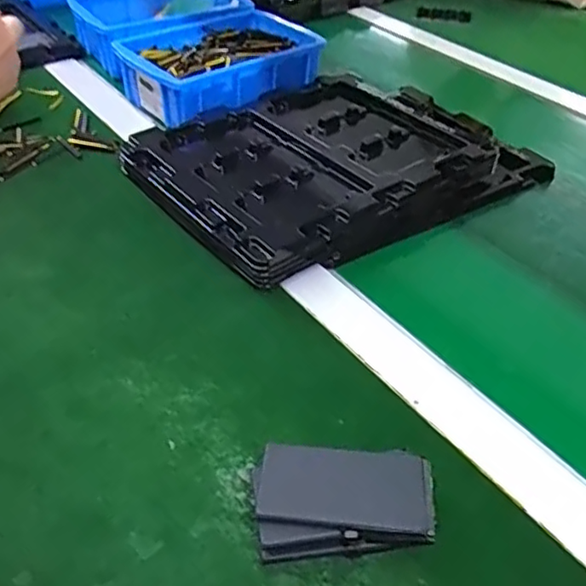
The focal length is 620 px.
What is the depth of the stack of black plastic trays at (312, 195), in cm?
56.7
